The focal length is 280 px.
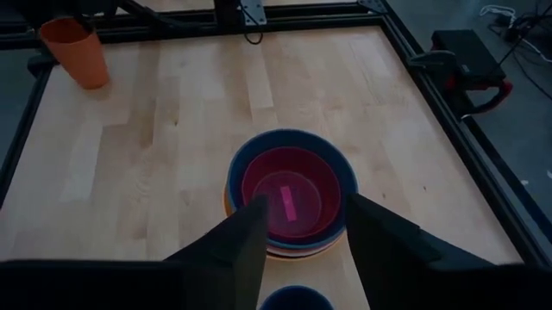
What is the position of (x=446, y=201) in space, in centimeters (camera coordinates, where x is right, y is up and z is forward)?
(26.4, -7.0, 43.8)

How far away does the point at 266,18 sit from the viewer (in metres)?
0.666

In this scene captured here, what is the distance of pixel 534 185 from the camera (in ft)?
4.752

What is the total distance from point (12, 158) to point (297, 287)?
49.4 cm

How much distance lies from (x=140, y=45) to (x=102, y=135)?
9.78 inches

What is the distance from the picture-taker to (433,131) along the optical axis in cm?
51.6

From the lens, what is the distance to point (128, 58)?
0.584m

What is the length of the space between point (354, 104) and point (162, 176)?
372 mm

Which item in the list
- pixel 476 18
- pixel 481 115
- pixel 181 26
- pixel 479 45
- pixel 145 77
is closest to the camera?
pixel 145 77

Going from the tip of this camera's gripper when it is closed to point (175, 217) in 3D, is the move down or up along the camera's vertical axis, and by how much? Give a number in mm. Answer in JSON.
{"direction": "down", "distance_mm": 69}

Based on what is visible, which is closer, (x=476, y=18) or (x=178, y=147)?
(x=178, y=147)

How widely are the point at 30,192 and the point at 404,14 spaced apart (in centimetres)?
287.2

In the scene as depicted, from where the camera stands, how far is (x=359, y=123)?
51.8 centimetres

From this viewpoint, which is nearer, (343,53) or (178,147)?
(178,147)

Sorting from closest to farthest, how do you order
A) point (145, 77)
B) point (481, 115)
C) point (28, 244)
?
point (28, 244)
point (145, 77)
point (481, 115)

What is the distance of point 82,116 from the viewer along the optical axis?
49.6 centimetres

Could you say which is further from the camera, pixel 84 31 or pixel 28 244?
pixel 84 31

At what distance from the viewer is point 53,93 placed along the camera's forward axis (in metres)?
0.523

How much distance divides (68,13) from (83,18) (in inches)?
1.84

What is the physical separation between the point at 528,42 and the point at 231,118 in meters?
2.857

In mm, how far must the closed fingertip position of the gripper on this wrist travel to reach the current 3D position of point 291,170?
284

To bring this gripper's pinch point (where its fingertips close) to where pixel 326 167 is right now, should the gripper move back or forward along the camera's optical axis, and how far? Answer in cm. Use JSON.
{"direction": "forward", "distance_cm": 25.6}

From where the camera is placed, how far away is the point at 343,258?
385mm

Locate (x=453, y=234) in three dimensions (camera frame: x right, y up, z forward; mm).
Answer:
(257, -114, 409)

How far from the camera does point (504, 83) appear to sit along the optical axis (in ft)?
4.719

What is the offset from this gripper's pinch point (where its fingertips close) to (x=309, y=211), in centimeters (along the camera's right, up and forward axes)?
(2.9, -5.3, 26.1)

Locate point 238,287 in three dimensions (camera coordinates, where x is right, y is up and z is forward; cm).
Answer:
(-0.9, -2.8, 6.1)
